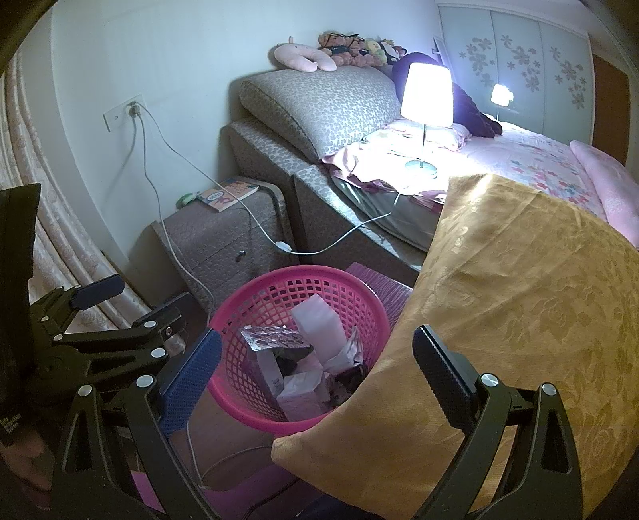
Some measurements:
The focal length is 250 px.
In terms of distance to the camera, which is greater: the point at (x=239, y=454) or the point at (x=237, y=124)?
For the point at (x=239, y=454) versus the point at (x=237, y=124), the deeper object is the point at (x=237, y=124).
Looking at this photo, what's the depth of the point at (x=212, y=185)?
From where the picture was taken, the point at (x=212, y=185) is about 39.7 inches away.
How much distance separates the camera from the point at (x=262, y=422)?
The camera is separated from the point at (x=262, y=422) by 7.0 inches.
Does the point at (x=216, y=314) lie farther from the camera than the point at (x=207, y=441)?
no
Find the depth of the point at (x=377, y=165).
The point at (x=377, y=165) has a depth from the camera of 30.6 inches.
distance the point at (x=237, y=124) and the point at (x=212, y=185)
The real-world distance between the point at (x=237, y=124) and the point at (x=212, y=185) is approximately 11.8 inches.
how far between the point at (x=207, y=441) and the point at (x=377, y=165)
The point at (x=207, y=441) and the point at (x=377, y=165) are 43.3 inches apart.
